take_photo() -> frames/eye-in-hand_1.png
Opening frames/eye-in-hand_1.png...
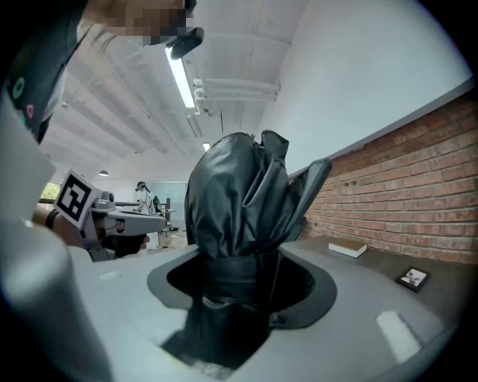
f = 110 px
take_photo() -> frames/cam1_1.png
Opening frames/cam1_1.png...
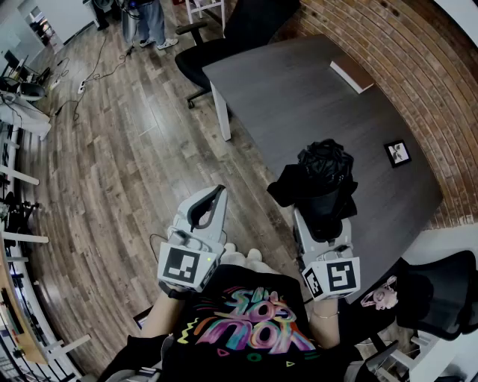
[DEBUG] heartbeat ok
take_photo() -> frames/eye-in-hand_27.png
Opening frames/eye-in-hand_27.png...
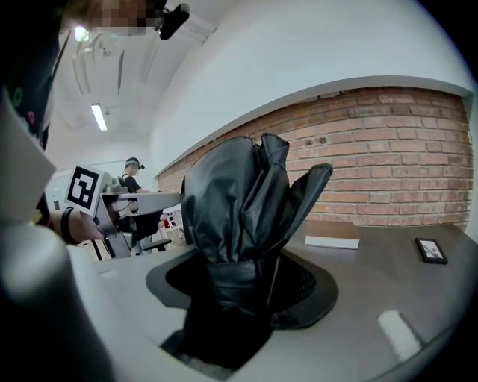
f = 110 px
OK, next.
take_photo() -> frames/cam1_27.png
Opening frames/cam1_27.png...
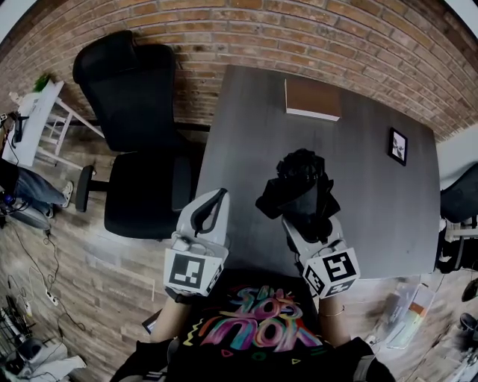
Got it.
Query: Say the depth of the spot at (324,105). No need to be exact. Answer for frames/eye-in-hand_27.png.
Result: 0.4 m.
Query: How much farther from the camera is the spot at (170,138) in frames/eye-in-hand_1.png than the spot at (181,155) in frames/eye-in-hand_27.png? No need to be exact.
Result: 1.9 m.
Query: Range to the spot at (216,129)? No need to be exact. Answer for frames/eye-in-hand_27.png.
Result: 0.8 m.
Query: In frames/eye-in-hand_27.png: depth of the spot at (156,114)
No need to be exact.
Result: 2.3 m.
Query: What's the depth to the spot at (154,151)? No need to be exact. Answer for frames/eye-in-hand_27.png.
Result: 2.5 m.
